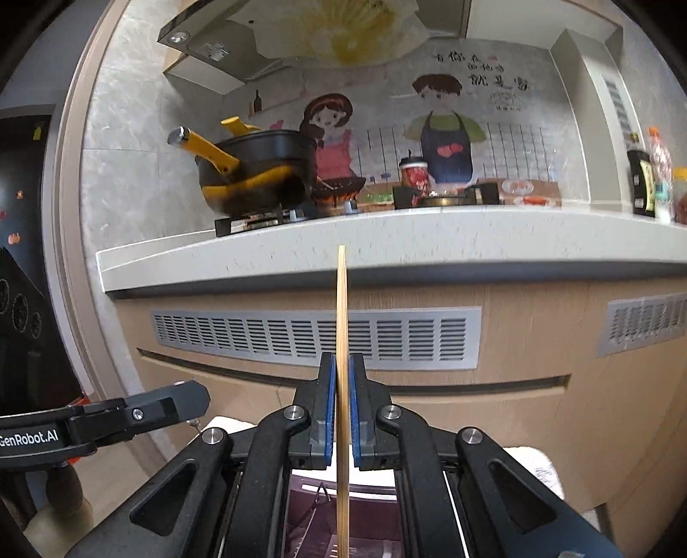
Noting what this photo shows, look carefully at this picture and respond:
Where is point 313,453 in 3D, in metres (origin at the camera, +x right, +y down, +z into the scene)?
(-0.008, 0.047, 0.067)

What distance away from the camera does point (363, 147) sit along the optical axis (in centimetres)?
77.4

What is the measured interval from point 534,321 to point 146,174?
0.969 metres

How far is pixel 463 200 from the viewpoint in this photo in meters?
0.469

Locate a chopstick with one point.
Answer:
(342,343)

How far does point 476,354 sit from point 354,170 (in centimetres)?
71.8

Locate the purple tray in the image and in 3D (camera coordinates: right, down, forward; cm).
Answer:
(310, 516), at (-3.0, 21.3, 18.2)

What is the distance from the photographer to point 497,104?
1.938ft

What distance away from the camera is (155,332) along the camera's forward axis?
1.526 feet

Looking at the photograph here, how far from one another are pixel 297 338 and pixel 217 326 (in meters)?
0.147

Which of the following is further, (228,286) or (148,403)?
(228,286)

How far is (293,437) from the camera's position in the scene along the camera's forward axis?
73mm

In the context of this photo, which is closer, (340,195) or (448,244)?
(448,244)

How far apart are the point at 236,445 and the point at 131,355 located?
2.432ft

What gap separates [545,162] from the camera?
596 mm

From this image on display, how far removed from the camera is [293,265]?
0.295 meters

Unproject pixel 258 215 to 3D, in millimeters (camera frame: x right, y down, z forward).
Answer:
(-197, -180, 586)

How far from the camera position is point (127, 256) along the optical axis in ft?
1.788

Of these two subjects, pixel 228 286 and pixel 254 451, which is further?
pixel 228 286
